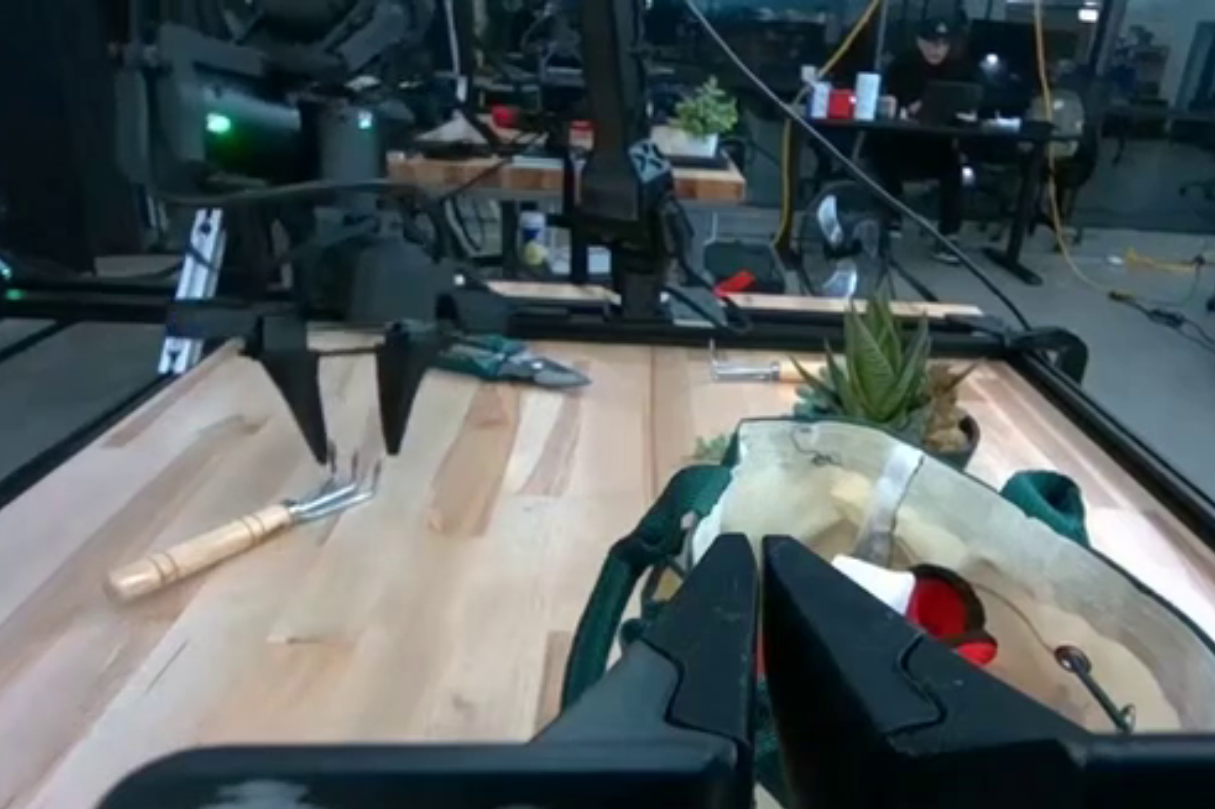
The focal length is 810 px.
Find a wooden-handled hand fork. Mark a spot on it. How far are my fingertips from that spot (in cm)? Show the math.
Where the fingertips would meet: at (775, 583), depth ≈ 10.9 cm
Wooden-handled hand fork: at (137, 580), depth ≈ 39.5 cm
Ahead = object depth − fingertip depth = 39.5 − 10.9 = 28.6 cm
Right of the fingertips ≈ -28.9 cm
Down from the fingertips ≈ 4.8 cm
Total distance = √(ahead² + right² + down²) = √(28.6² + (-28.9)² + 4.8²) = 40.9 cm
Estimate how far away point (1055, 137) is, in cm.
406.4
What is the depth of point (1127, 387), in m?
3.51
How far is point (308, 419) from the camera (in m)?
0.45
